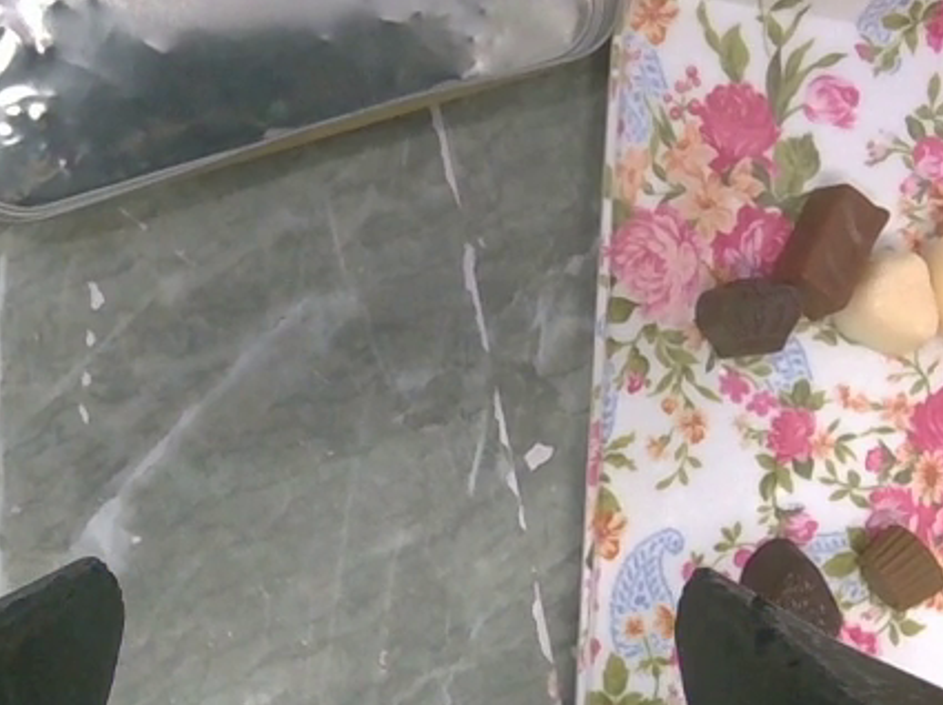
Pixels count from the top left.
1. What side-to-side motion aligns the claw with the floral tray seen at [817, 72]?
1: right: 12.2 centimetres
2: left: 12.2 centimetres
1
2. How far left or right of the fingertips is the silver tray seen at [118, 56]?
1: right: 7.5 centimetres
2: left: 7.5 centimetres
2
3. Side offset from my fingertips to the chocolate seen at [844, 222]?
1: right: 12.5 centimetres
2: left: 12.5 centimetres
1
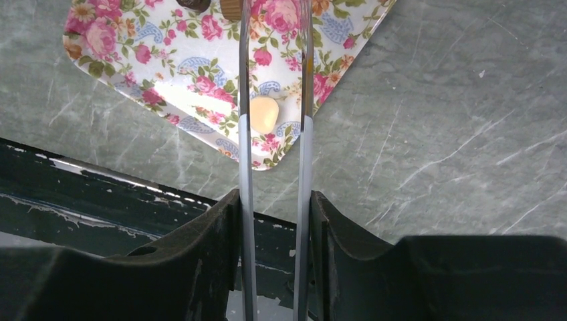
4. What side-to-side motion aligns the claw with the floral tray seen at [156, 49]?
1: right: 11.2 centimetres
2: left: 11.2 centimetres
2
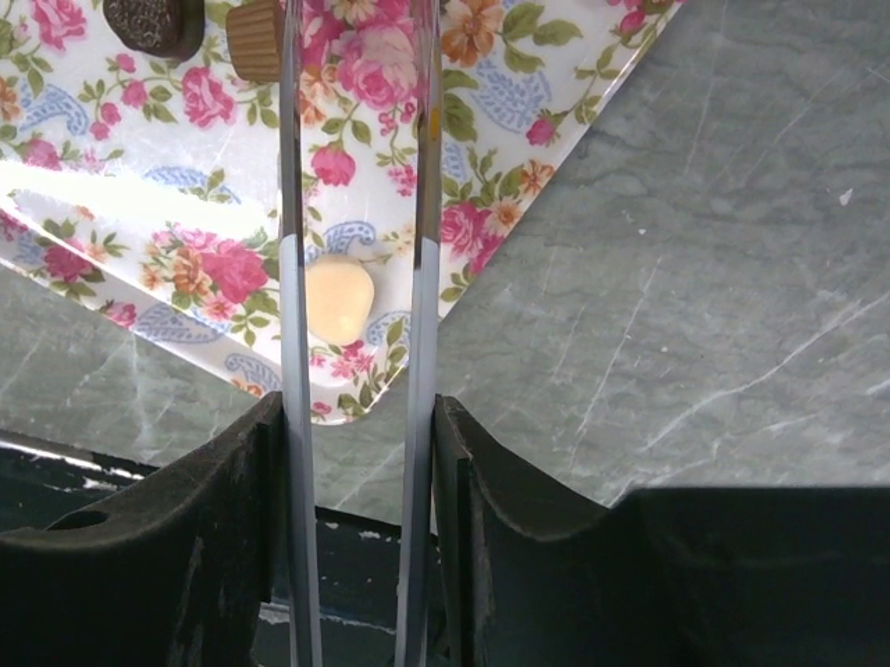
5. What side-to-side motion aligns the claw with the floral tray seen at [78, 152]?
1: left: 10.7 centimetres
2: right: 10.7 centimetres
1
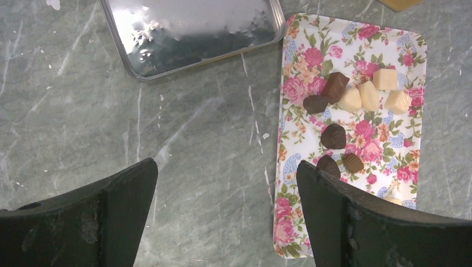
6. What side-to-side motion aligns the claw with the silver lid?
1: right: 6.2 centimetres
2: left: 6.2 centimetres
2
